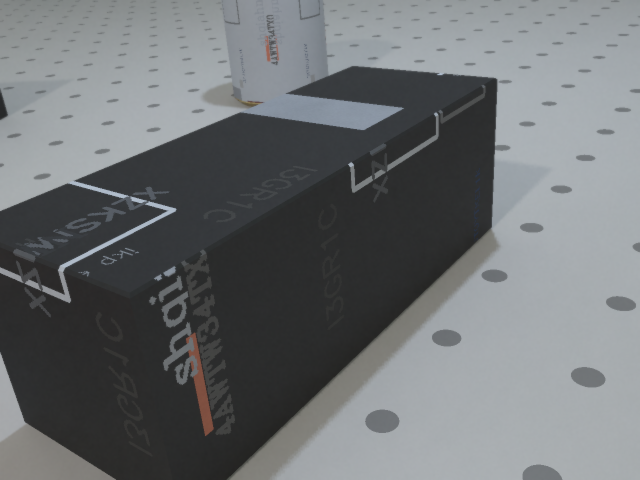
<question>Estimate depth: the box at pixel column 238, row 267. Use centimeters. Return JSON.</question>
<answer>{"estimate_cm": 17.0}</answer>
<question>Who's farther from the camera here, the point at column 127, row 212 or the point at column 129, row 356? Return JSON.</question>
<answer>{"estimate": "point at column 127, row 212"}</answer>
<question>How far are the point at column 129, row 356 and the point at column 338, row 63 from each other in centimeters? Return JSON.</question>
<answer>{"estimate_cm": 50.5}</answer>
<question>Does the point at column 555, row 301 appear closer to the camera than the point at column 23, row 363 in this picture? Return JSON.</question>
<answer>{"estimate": false}</answer>
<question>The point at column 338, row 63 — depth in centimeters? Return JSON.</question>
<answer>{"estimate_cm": 62.0}</answer>
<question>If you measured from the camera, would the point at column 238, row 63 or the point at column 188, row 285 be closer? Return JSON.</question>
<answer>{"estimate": "point at column 188, row 285"}</answer>
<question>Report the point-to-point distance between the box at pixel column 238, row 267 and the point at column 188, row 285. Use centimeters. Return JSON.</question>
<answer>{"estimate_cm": 1.7}</answer>
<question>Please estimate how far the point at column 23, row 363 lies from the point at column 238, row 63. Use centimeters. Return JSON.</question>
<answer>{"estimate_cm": 34.7}</answer>
